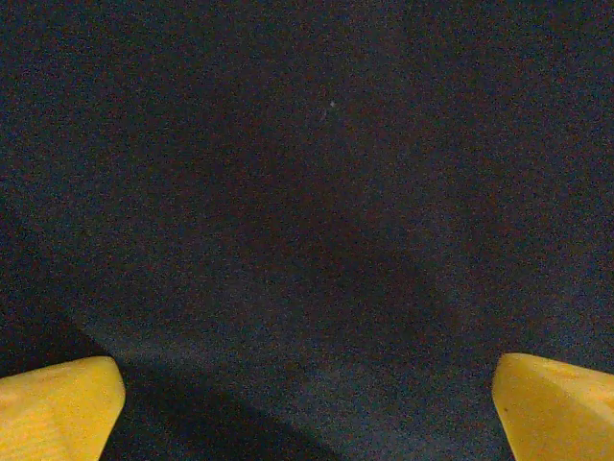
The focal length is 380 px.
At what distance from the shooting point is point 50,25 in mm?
80

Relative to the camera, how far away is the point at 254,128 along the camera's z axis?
0.09 meters

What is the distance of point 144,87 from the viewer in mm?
86

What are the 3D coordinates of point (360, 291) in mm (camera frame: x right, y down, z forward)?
(17, 17, 108)

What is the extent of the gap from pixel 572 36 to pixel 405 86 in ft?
0.20

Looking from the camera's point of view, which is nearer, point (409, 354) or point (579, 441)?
point (579, 441)

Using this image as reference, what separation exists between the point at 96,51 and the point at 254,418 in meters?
0.10

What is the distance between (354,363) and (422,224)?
0.05 metres

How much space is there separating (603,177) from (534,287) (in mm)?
44

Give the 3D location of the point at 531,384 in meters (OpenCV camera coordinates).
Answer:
(0.049, 0.032, 0.079)

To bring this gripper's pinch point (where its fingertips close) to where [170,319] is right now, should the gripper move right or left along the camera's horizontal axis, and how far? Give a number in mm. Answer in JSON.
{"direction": "left", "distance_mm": 34}

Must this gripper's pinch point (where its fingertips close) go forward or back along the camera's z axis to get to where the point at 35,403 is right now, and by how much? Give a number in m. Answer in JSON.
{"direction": "back", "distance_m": 0.027}

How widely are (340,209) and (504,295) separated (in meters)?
0.07

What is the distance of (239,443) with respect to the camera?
4.17 inches

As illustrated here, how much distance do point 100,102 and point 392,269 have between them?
0.284 feet

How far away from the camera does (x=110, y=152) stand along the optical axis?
0.09 meters

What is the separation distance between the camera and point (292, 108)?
95mm

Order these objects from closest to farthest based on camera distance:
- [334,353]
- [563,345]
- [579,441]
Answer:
[579,441]
[334,353]
[563,345]

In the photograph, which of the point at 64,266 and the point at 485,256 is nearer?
the point at 64,266

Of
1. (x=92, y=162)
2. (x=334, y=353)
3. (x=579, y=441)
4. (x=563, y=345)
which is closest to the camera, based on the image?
(x=579, y=441)

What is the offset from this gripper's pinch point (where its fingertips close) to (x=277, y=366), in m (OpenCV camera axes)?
(-0.007, 0.002, 0.012)

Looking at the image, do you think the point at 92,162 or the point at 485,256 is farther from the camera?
the point at 485,256

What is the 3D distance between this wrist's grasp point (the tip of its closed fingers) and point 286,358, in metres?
0.01

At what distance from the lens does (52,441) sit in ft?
0.23

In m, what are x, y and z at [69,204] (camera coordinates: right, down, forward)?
(-0.053, -0.006, 0.086)

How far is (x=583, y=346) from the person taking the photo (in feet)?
0.44

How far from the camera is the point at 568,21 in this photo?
0.11m
